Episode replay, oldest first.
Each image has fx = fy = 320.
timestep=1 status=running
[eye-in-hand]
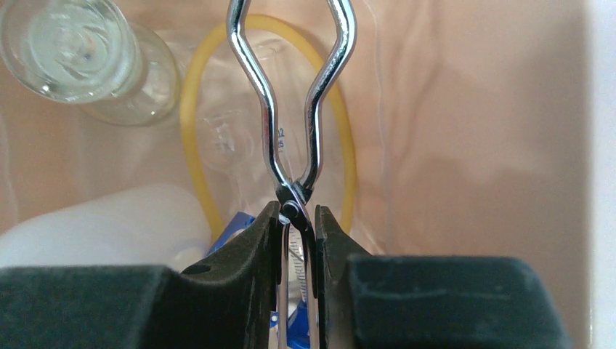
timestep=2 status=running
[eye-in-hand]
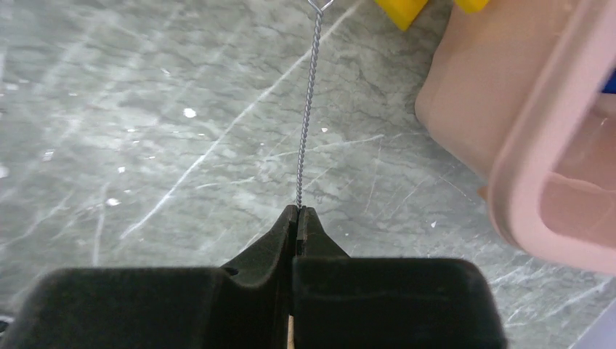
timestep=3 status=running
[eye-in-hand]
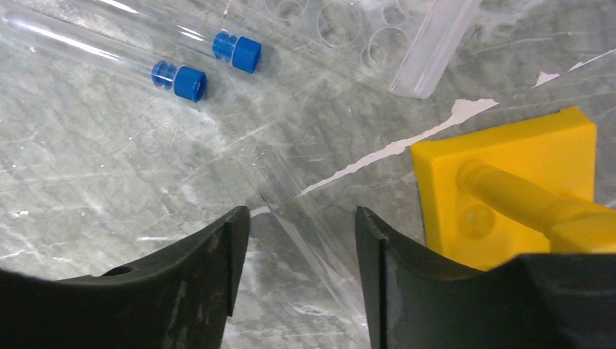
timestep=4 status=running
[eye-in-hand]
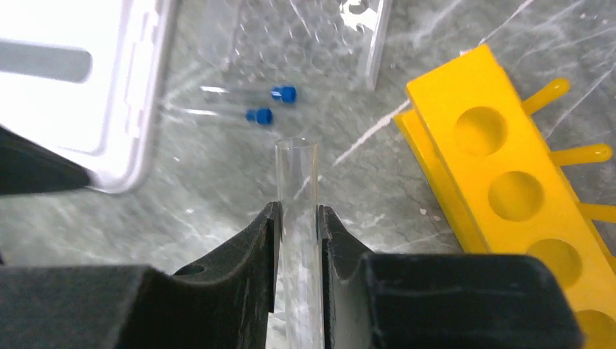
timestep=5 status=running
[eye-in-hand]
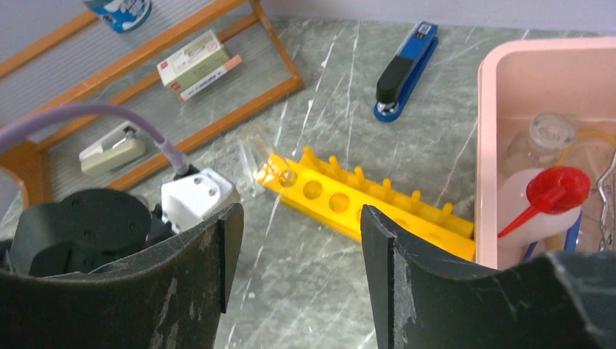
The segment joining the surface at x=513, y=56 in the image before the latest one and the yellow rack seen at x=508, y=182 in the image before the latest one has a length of 5 inches.
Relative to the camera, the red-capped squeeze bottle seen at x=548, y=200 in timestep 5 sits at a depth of 9 inches.
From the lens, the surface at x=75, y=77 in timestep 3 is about 5 inches away.
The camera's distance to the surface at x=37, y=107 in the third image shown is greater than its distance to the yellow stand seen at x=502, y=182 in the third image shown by 1 inch.
